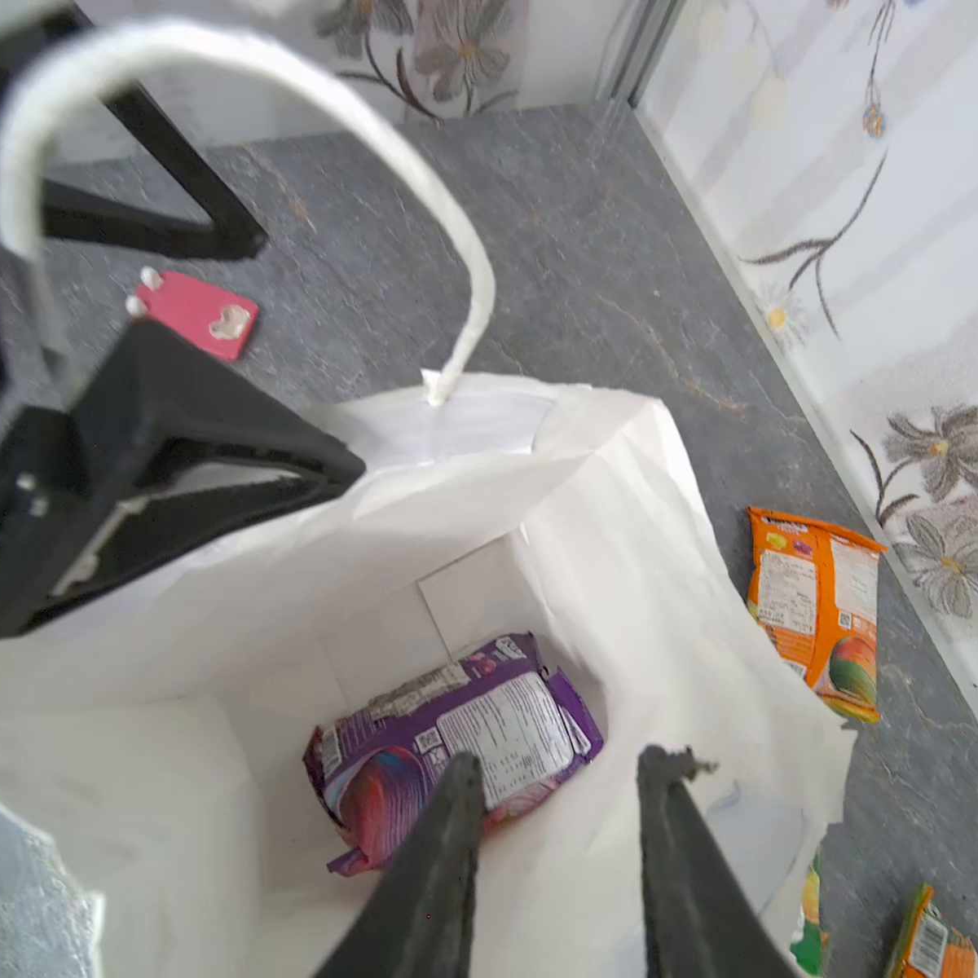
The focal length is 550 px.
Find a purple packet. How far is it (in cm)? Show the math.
Location: (495, 707)
Edges: (328, 813), (577, 693)
Size in pixels = √((577 - 328)² + (813 - 693)²) = 276 px
True size ≈ 14.6 cm
Depth = focal length · true size / size in pixels = 550 · 14.6 / 276 = 29.1 cm
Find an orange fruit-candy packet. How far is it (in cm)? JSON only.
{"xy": [816, 561], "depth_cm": 47.5}
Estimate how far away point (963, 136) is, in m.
0.420
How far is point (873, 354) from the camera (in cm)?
53.3
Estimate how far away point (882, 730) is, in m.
0.479
